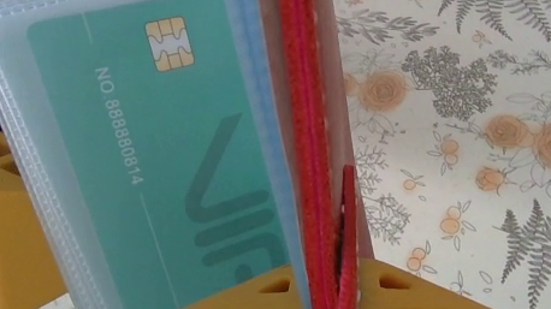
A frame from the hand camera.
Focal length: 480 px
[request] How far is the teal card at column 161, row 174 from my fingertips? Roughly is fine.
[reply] about 5 cm
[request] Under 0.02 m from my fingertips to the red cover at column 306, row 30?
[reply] nope
